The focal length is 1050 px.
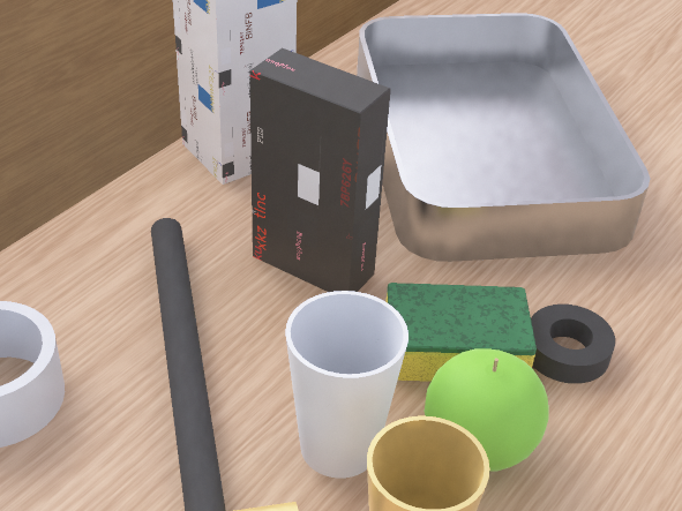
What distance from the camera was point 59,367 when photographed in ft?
2.35

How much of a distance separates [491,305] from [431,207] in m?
0.10

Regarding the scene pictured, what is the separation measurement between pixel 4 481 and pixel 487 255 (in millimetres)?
413

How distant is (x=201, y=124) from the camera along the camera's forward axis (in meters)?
0.92

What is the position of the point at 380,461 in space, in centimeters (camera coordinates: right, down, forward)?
(2.2, 11.6, 58.9)

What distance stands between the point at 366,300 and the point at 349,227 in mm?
119

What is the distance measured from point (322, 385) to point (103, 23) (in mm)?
790

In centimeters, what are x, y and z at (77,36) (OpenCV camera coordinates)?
(-31.0, -25.8, 124.4)

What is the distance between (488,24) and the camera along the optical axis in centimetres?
107.1

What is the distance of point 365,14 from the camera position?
5.771 feet

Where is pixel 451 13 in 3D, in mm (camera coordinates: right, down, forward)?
(124, -271, 1184)

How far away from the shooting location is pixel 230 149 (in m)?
0.91

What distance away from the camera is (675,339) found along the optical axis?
802 mm

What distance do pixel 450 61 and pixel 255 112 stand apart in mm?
389

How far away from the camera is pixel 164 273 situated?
0.80 m

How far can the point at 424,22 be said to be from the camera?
3.475 feet

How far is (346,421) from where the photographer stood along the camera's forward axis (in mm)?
641
